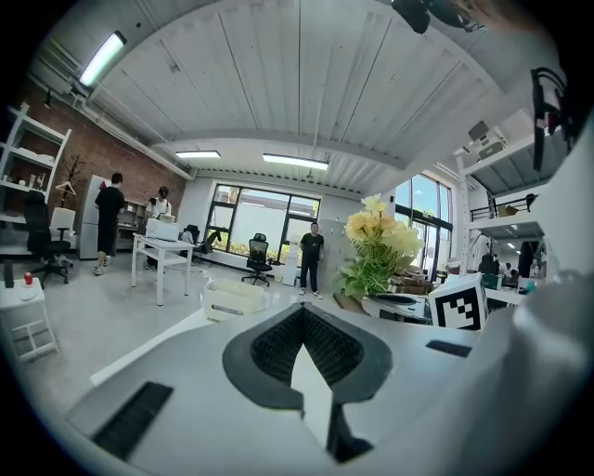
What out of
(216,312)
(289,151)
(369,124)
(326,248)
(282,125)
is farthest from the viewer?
(326,248)

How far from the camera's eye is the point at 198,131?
2002 millimetres

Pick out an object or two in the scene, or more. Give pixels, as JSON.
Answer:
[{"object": "ribbed white ceiling", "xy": [307, 83]}]

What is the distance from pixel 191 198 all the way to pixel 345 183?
4676mm

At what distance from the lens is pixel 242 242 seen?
3.980 meters

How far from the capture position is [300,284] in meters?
3.092

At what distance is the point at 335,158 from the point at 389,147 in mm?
1023

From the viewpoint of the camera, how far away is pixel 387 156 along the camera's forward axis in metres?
1.996

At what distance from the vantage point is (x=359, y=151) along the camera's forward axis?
78.24 inches

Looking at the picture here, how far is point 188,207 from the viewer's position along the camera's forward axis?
3741 mm

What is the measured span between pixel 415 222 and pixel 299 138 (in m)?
4.622

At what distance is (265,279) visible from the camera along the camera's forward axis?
10.717ft

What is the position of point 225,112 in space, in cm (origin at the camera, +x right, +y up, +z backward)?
(-114.8, 192.6, -161.7)

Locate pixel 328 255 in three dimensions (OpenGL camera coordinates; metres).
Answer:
(0.718, -0.466, -3.349)

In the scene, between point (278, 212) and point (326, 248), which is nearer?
point (326, 248)

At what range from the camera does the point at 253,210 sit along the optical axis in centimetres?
405.6

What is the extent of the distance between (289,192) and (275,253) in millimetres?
1842

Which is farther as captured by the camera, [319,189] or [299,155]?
[319,189]
